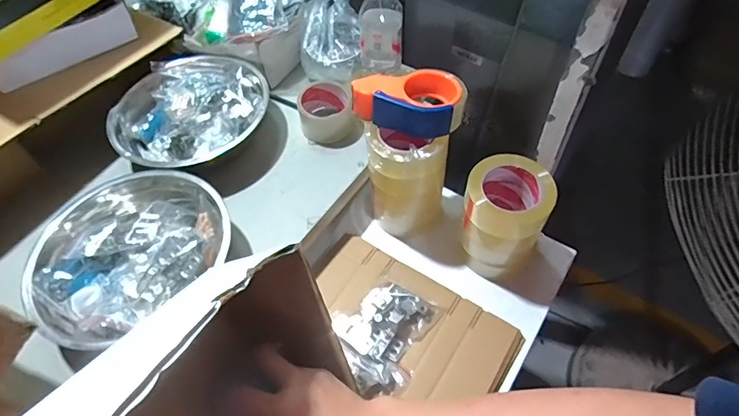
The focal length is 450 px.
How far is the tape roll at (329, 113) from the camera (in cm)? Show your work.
Edge pixels: (325, 81), (325, 145)
Real size: about 10.8 cm
Size in pixels = 145 - 81 = 64 px
Distance = focal length * real size / size in pixels = 450 * 10.8 / 64 = 75.9 cm
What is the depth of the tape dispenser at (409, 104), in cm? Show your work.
Edge pixels: (352, 104), (465, 104)
Real size: about 15.2 cm
Size in pixels = 465 - 352 = 113 px
Distance = focal length * real size / size in pixels = 450 * 15.2 / 113 = 60.5 cm
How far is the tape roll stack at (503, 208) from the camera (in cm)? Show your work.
Edge pixels: (497, 154), (497, 278)
Real size: about 18.1 cm
Size in pixels = 278 - 154 = 124 px
Distance = focal length * real size / size in pixels = 450 * 18.1 / 124 = 65.7 cm
